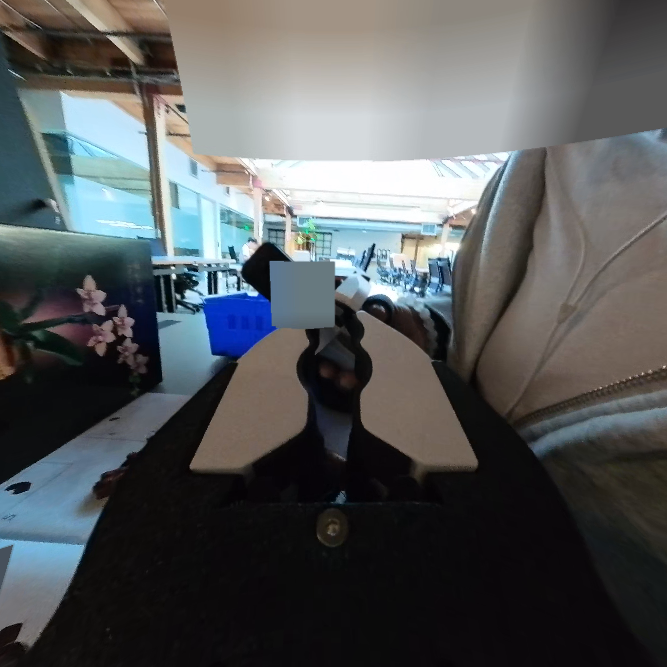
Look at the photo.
> Is the surface at column 116, row 406 less than 0.15 meters away from where the picture was taken?
[A] Yes
[B] No
B
> Depth estimate for the surface at column 32, row 252, please.
[A] 0.453 meters
[B] 0.945 meters
[C] 0.217 meters
[D] 1.972 meters
C
> What depth would a depth sensor at the camera report for the surface at column 103, row 599?
[A] 0.091 meters
[B] 0.045 meters
[C] 0.064 meters
B
> Depth to the surface at column 125, row 96, please.
[A] 5.229 meters
[B] 3.624 meters
B
> Where along the depth axis is the surface at column 98, row 24, counting from the camera?
[A] 4.255 meters
[B] 1.997 meters
[C] 2.915 meters
[D] 1.368 meters
C
> For my depth test, please say which of the surface at column 323, row 494 and the surface at column 308, row 648 is the farther object.
[A] the surface at column 323, row 494
[B] the surface at column 308, row 648
A
> Say how far the surface at column 125, row 96 is from the surface at column 323, row 494.
[A] 5.386 meters
[B] 8.030 meters
[C] 11.971 meters
A
